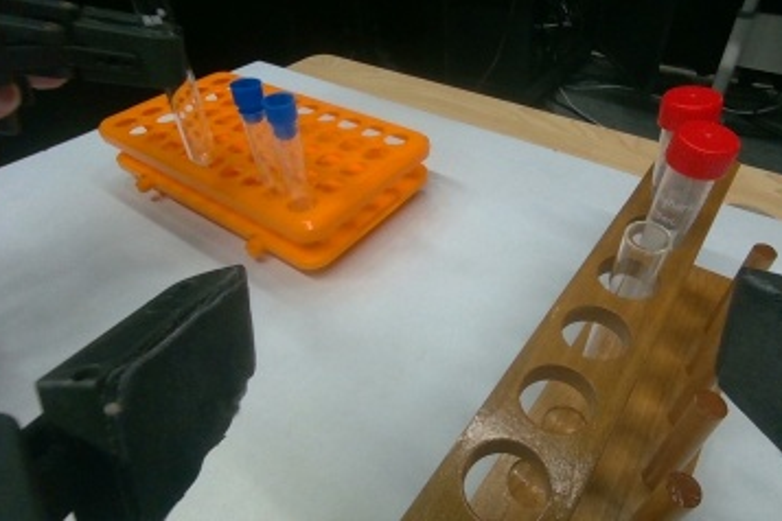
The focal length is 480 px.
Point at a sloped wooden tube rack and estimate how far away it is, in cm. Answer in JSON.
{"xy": [579, 438], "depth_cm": 13.2}
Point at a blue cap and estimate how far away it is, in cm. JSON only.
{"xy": [279, 103], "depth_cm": 24.2}
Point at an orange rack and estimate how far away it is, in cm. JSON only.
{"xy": [366, 154], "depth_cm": 32.7}
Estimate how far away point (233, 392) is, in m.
0.08
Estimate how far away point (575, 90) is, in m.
1.90
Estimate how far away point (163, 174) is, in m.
0.35
